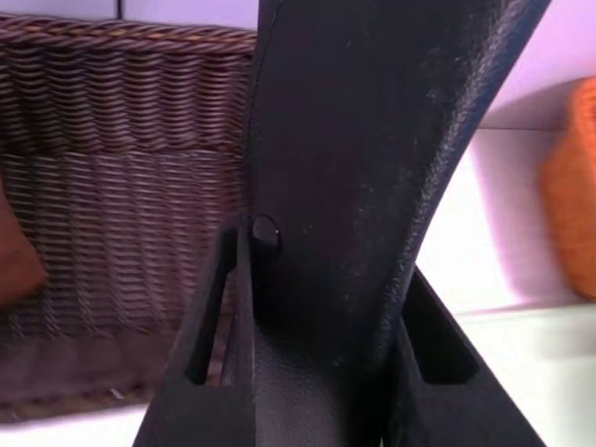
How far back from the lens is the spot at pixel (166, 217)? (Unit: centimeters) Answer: 34.9 cm
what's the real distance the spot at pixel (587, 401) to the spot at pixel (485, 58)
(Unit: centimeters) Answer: 43.4 cm
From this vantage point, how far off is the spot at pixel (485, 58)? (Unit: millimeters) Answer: 67 mm
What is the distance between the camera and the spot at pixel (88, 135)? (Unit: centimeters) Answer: 33.1 cm
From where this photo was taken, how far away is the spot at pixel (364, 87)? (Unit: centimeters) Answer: 7.4 cm
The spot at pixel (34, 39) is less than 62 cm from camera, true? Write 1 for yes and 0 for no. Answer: 1
